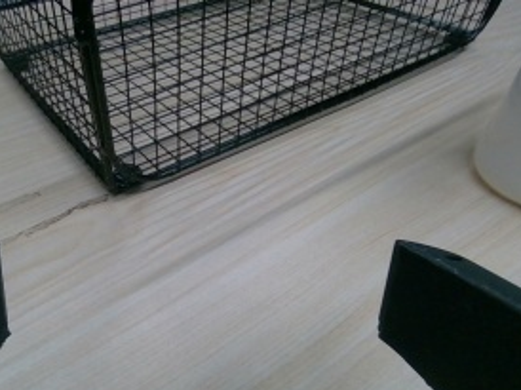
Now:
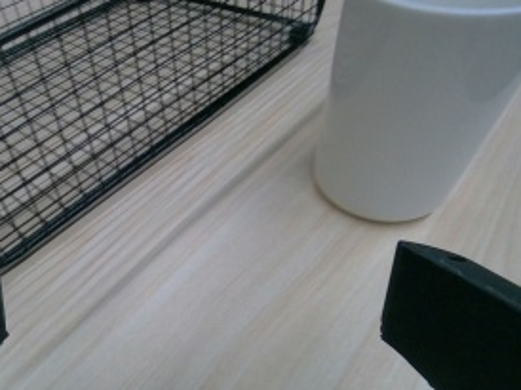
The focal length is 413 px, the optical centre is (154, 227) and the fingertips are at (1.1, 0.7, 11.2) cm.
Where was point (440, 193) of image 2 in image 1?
out of view
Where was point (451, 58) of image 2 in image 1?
out of view
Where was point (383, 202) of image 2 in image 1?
out of view
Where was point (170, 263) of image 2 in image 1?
[315, 209]
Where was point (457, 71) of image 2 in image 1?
out of view
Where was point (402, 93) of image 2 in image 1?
out of view
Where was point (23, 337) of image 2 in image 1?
[164, 245]
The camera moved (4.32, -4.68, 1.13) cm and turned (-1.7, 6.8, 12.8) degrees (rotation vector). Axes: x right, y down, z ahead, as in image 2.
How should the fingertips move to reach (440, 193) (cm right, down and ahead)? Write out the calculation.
Same point in image 1: out of view, so can't triangulate
Estimated depth ~ 18.4 cm
Right of the camera ~ 12.9 cm
Down from the camera ~ -1.6 cm
Offset = (right, down, depth) - fingertips = (12.9, -1.6, 18.4) - (1.1, 0.7, 11.2) = (11.8, -2.3, 7.2) cm
If I closed now, would that point be between the fingertips? no
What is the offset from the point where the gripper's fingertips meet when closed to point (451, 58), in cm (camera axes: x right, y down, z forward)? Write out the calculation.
Same point in image 1: out of view, so can't triangulate
Estimated depth ~ 13.3 cm
Right of the camera = (x - centre x) * depth / focal length = (451 - 154) * 13.3 / 413 = 9.6 cm
Down from the camera = (y - centre y) * depth / focal length = (58 - 227) * 13.3 / 413 = -5.4 cm
Offset = (right, down, depth) - fingertips = (9.6, -5.4, 13.3) - (1.1, 0.7, 11.2) = (8.5, -6.1, 2.1) cm
If I closed now, would that point be between the fingertips? no
